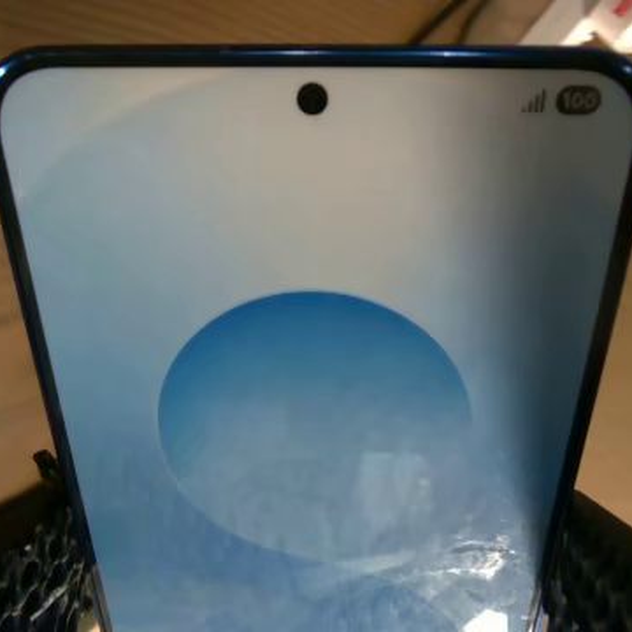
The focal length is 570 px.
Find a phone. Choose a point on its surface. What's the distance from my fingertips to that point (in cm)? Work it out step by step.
Where the fingertips would meet: pixel (316, 518), depth ≈ 9.5 cm
Phone: pixel (320, 225), depth ≈ 6.7 cm
Forward = object depth - fingertip depth = 6.7 - 9.5 = -2.8 cm
Right of the fingertips ≈ 0.1 cm
Down from the fingertips ≈ -4.4 cm
Straight-line distance = sqrt(forward^2 + right^2 + down^2) = sqrt((-2.8)^2 + 0.1^2 + (-4.4)^2) = 5.2 cm
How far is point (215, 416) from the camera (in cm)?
7.8
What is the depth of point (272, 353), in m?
0.07
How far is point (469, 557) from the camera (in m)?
0.09
